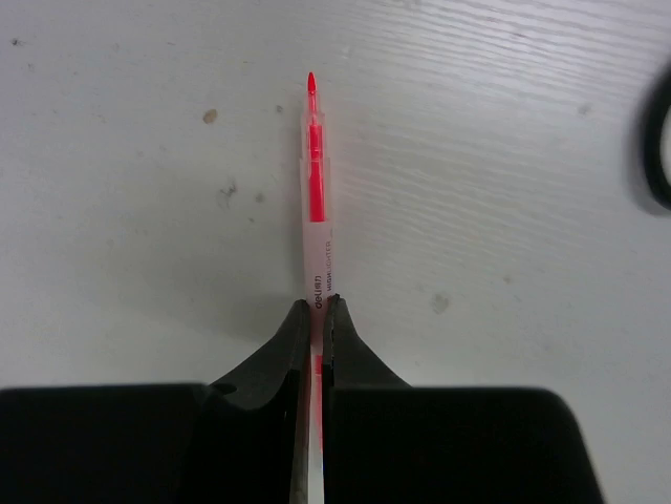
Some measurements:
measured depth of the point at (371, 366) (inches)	3.4
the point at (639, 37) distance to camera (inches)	5.2
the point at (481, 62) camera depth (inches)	5.4
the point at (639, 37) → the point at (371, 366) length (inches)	5.4
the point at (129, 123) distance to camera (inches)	5.7
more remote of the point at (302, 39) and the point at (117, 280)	point at (117, 280)
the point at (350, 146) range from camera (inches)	5.7
